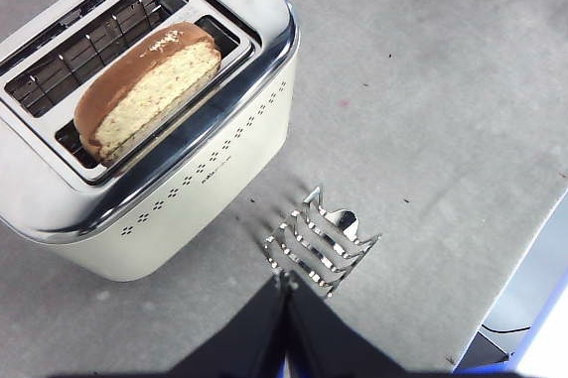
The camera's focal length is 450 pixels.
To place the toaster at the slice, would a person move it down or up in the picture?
up
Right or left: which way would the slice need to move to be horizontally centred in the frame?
right
